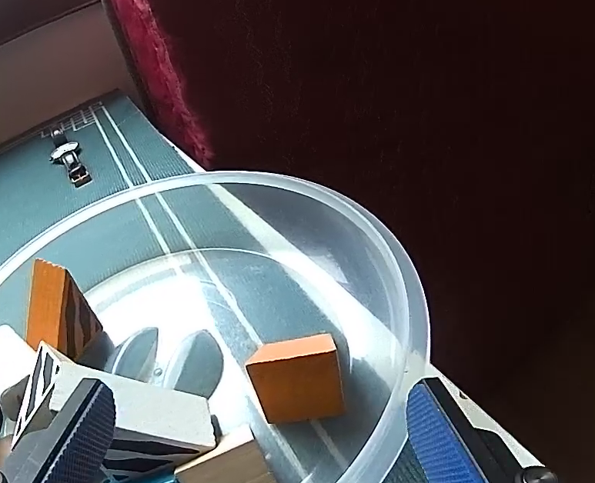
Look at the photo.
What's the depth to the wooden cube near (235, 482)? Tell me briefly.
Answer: 5.6 inches from the camera.
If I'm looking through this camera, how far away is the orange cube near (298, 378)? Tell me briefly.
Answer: Around 6.1 inches.
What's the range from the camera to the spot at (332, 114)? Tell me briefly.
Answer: Somewhere near 16.6 inches.
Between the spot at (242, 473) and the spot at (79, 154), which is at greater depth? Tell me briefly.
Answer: Looks like the spot at (79, 154).
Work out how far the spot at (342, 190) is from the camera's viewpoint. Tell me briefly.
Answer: The camera is 18.1 inches from the spot at (342, 190).
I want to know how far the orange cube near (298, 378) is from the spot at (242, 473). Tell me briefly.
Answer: It's about 1.5 inches.
